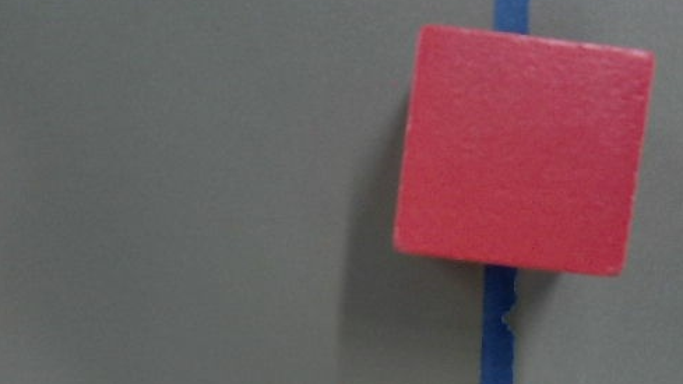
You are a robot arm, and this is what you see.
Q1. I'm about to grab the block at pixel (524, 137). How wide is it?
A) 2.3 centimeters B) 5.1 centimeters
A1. B) 5.1 centimeters

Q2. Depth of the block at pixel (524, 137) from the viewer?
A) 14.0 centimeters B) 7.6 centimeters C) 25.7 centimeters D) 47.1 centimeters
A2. A) 14.0 centimeters

